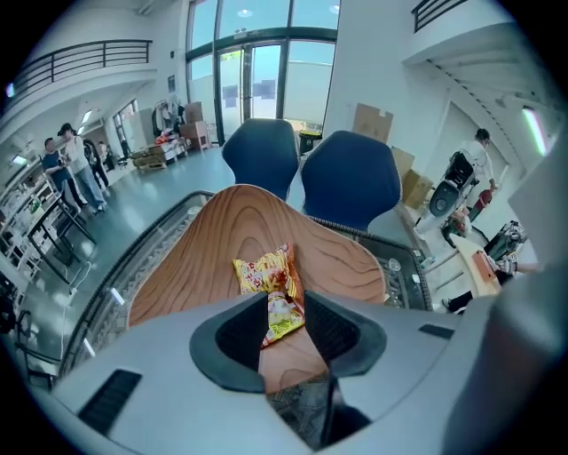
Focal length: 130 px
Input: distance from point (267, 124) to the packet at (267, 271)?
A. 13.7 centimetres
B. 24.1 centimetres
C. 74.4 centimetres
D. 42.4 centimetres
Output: C
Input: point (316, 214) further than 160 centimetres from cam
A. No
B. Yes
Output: A
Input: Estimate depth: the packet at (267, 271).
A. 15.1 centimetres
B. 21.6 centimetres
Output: A
